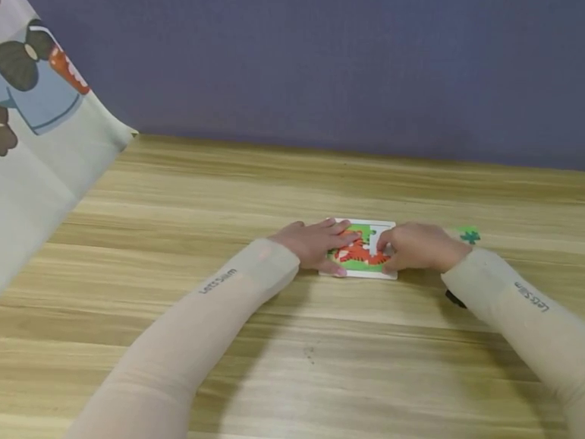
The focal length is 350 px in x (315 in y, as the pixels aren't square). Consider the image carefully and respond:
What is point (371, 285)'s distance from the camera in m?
0.473

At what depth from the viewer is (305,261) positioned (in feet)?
1.463

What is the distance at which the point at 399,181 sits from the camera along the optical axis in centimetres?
59.3

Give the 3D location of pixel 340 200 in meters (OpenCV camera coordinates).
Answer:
(0.081, -0.035, 0.581)

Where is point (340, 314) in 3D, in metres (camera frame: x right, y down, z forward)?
(0.061, 0.135, 0.450)

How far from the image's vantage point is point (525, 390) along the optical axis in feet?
1.200

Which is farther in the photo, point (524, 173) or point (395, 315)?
point (524, 173)

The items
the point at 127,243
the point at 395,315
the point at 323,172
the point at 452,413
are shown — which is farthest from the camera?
the point at 323,172

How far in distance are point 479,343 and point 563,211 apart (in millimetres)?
314

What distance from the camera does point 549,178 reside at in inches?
22.61

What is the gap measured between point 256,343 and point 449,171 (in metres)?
0.440

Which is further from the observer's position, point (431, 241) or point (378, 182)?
point (378, 182)

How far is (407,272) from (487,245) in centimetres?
14.3

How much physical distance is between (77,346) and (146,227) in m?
0.187

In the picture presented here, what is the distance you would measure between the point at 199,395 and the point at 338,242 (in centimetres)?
25.3

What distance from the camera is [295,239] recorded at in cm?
44.8

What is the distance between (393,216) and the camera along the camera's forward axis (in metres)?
0.548

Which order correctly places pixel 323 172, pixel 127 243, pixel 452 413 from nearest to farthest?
pixel 452 413, pixel 127 243, pixel 323 172

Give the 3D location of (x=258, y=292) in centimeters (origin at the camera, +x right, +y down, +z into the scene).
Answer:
(-3.3, 8.3, 37.5)

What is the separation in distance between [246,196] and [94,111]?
0.958ft

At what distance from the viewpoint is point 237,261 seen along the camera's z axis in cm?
39.1

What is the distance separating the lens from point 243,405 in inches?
15.42

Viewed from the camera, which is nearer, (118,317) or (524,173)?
(118,317)
